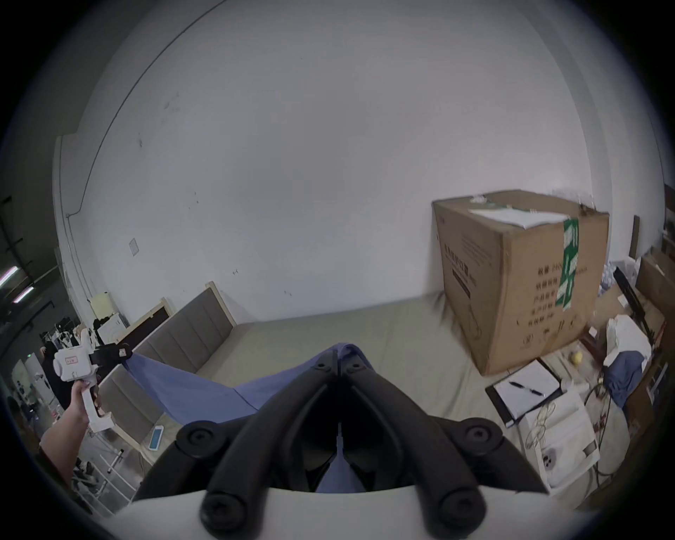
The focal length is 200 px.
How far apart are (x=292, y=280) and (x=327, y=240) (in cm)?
33.7

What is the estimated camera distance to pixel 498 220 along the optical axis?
0.407m

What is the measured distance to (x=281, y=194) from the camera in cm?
99.2

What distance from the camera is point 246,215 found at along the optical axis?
1.075 metres

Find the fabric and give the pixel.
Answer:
[205,392]

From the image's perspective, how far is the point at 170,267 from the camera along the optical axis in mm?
1402

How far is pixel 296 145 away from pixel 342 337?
99.2 cm

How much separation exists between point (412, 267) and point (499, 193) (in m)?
0.617

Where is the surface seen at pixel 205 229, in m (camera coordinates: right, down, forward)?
(-0.904, -0.282, 1.168)

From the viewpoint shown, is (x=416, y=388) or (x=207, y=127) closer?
(x=416, y=388)

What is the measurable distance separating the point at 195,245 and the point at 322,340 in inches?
45.05

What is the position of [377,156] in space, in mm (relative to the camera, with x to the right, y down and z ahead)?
(189, -537, 835)

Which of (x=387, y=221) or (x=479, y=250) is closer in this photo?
(x=479, y=250)

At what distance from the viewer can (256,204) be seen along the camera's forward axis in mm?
1036

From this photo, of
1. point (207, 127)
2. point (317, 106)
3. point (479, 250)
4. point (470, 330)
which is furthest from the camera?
point (207, 127)

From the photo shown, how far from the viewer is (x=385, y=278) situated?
3.545 feet

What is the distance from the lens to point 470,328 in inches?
25.15

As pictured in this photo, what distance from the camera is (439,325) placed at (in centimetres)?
80.7
